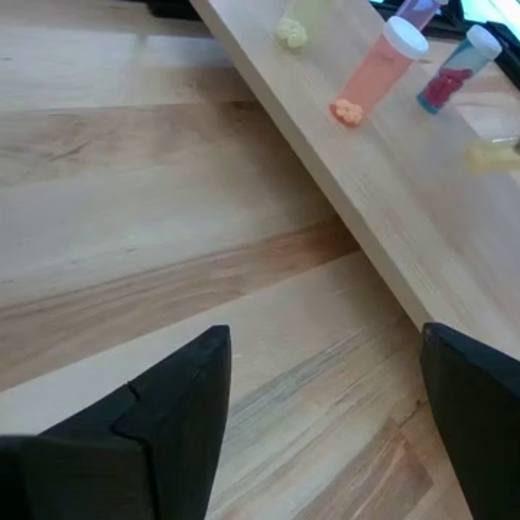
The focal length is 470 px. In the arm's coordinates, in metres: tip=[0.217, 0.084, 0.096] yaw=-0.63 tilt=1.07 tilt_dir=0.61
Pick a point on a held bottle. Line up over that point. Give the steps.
Held bottle: at (514, 145)
Going straight down, the gripper lands at: (167, 452)
Error right in the picture ~ 0.179 m
Error up in the picture ~ 0.199 m
Picture right, in the arm's axes = (cos(yaw), sin(yaw)) = (cos(-0.63), sin(-0.63)) = (0.808, -0.589)
Picture up, in the arm's axes = (-sin(yaw), cos(yaw)) = (0.589, 0.808)
Move = error right * picture right + error up * picture up = 0.179 * (0.808, -0.589) + 0.199 * (0.589, 0.808) = (0.262, 0.055) m
New position = tip + move = (0.217, 0.084) + (0.262, 0.055) = (0.479, 0.139) m
Distance to move = sqrt(0.262**2 + 0.055**2) = 0.268 m
Lined up already (within 0.02 m)? 0.268 >= 0.02, so no
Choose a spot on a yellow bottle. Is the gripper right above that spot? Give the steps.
Yellow bottle: at (301, 22)
Going straight down, the gripper lands at: (167, 452)
Error right in the picture ~ 0.031 m
Error up in the picture ~ 0.265 m
Picture right, in the arm's axes = (cos(yaw), sin(yaw)) = (cos(-0.63), sin(-0.63)) = (0.808, -0.589)
Picture up, in the arm's axes = (-sin(yaw), cos(yaw)) = (0.589, 0.808)
Move = error right * picture right + error up * picture up = 0.031 * (0.808, -0.589) + 0.265 * (0.589, 0.808) = (0.181, 0.196) m
New position = tip + move = (0.217, 0.084) + (0.181, 0.196) = (0.398, 0.280) m
Distance to move = sqrt(0.181**2 + 0.196**2) = 0.267 m
Lined up (within 0.02 m)? 0.267 >= 0.02, so no
